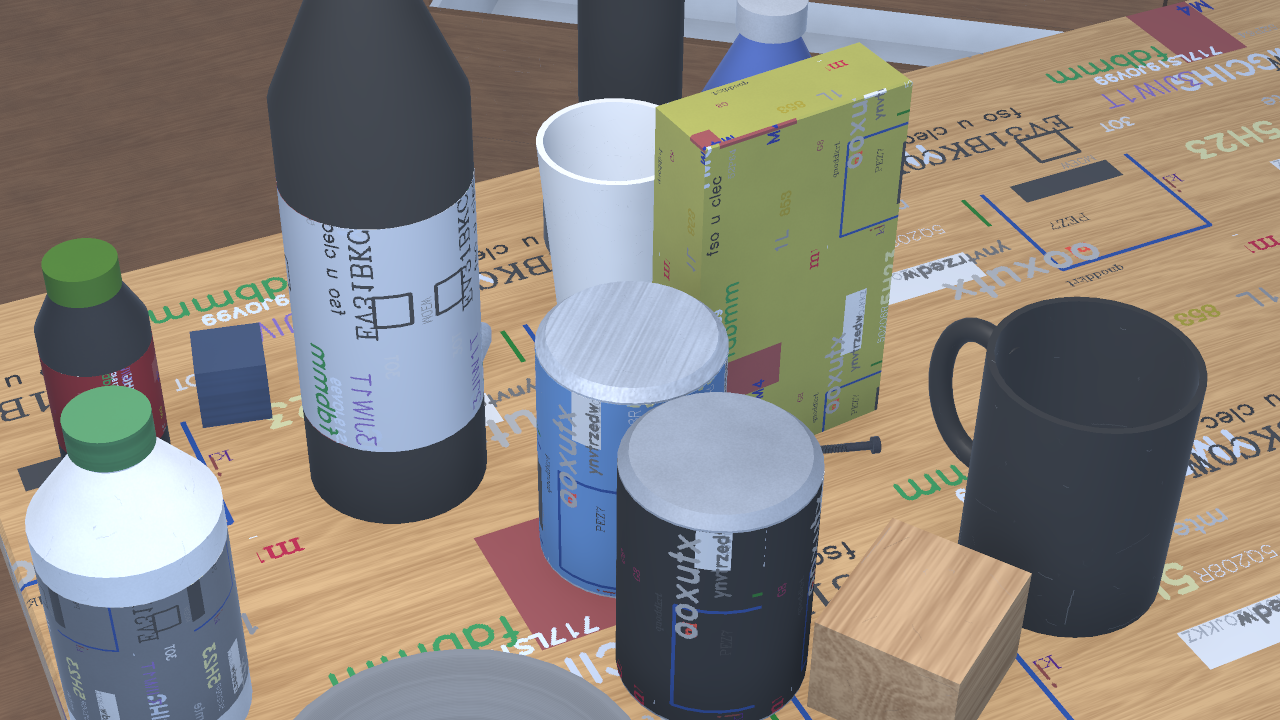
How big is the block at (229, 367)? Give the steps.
Physical span: about 4.2 cm
Endpoints: (224, 327), (237, 422)
Apparent span = sqrt((237 - 224)^2 + (422 - 327)^2) = 96 px
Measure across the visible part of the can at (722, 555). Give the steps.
Physical span: about 7.2 cm
Endpoints: (616, 554), (816, 557)
Apparent span = sqrt((816 - 616)^2 + (557 - 554)^2) = 200 px
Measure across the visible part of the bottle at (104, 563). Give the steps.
Physical span: about 6.6 cm
Endpoints: (36, 574), (229, 544)
Apparent span = sqrt((229 - 36)^2 + (574 - 544)^2) = 195 px
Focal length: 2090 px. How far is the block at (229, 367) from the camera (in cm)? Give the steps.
Distance = focal length * physical span / apparent span = 2090 * 4.2 / 96 = 91.4 cm
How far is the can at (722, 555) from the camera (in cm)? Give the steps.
Distance = focal length * physical span / apparent span = 2090 * 7.2 / 200 = 75.2 cm
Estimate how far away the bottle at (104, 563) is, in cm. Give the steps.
Distance = focal length * physical span / apparent span = 2090 * 6.6 / 195 = 70.7 cm
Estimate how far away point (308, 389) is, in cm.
84.5
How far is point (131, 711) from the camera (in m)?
0.745
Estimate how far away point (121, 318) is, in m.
0.844
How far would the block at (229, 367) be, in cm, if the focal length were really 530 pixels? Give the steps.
Distance = focal length * physical span / apparent span = 530 * 4.2 / 96 = 23.2 cm
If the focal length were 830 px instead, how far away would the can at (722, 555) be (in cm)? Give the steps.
Distance = focal length * physical span / apparent span = 830 * 7.2 / 200 = 29.9 cm
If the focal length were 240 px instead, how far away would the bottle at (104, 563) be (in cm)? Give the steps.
Distance = focal length * physical span / apparent span = 240 * 6.6 / 195 = 8.1 cm
